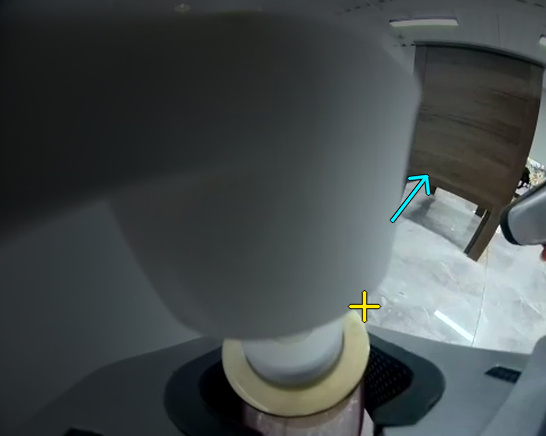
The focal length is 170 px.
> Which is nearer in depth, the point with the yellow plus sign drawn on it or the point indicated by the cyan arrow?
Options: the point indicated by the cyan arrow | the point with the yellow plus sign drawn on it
the point with the yellow plus sign drawn on it
